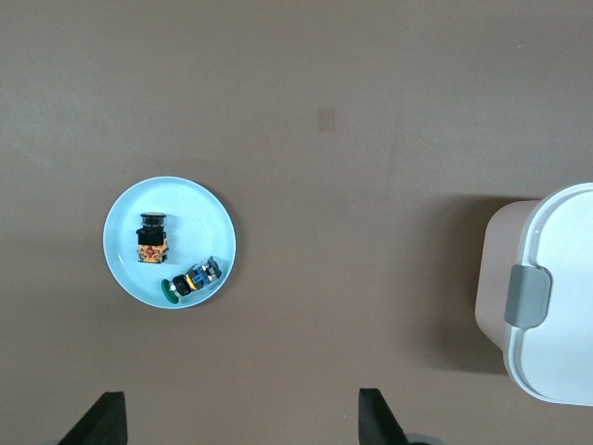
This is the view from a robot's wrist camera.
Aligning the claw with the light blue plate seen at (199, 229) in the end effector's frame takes 9cm to the left and 6cm up.
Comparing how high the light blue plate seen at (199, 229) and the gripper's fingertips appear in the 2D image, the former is higher.
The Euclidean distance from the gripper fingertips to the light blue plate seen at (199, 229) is 41cm.
